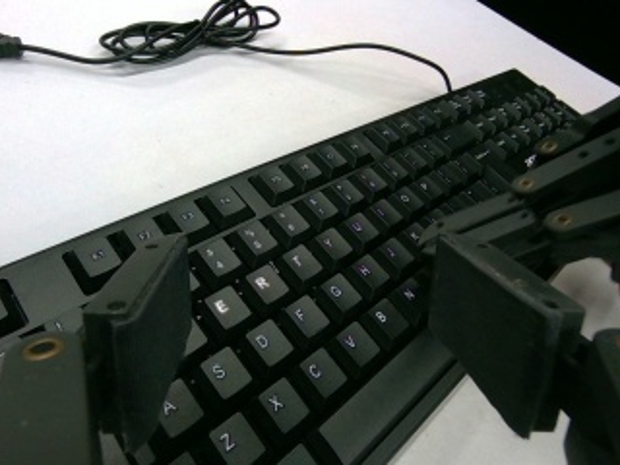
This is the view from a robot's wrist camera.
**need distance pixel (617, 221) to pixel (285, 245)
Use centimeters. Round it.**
Roughly 12 centimeters

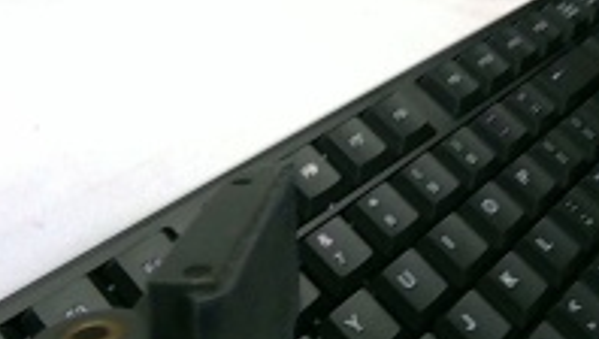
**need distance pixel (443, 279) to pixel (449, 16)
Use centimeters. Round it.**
Roughly 14 centimeters

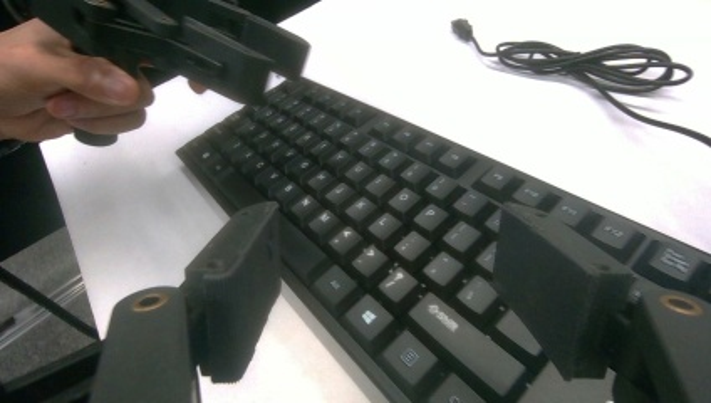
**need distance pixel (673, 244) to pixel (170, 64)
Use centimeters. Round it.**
Roughly 23 centimeters

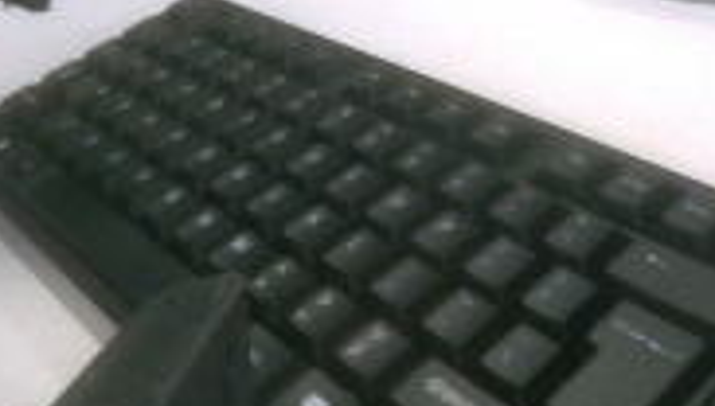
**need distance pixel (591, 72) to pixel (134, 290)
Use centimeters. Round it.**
Roughly 18 centimeters

